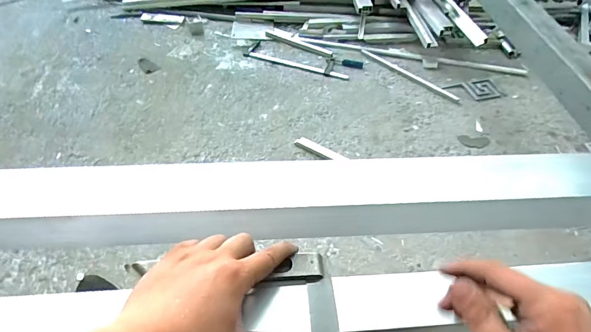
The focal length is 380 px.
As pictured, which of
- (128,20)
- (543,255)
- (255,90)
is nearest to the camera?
(543,255)

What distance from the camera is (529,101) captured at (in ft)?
5.347

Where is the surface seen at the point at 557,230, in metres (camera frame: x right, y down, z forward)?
(0.784, 0.193, 1.139)

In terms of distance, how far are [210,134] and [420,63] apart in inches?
42.47

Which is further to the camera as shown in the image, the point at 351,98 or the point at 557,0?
the point at 557,0

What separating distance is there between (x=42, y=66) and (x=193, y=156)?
0.924 metres

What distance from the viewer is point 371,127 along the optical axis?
142.2 centimetres

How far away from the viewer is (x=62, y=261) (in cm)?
98.7

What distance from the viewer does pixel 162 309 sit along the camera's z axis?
0.914 ft

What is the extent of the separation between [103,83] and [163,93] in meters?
0.250

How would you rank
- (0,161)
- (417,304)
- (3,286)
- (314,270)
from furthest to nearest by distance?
(0,161) > (3,286) > (314,270) > (417,304)

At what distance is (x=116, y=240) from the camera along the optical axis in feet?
3.389

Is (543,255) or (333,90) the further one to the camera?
(333,90)

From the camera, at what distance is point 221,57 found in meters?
1.749

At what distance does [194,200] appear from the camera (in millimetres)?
1174

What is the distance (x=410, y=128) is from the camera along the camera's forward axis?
1444 mm

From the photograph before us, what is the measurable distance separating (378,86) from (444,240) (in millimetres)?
781

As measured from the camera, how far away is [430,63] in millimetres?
1789

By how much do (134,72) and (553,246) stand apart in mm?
1662

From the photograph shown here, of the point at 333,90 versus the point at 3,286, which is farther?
the point at 333,90

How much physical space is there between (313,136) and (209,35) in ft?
2.960

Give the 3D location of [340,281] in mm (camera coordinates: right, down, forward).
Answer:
(42, 106, 350)

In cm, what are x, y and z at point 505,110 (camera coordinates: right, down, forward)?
(85.8, -22.5, 155.2)
